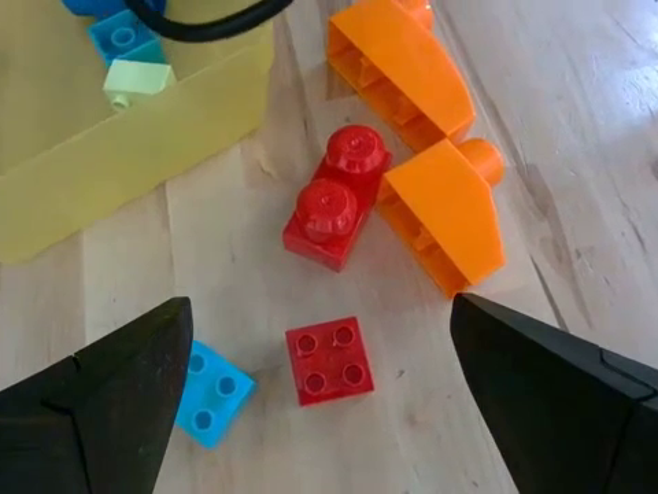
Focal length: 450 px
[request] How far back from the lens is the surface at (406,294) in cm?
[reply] Approximately 21.9 cm
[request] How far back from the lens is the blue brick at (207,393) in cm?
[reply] Approximately 17.8 cm
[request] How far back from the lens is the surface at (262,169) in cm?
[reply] Approximately 24.1 cm
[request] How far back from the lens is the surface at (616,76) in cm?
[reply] Approximately 27.1 cm
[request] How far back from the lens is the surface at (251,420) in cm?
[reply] Approximately 19.5 cm
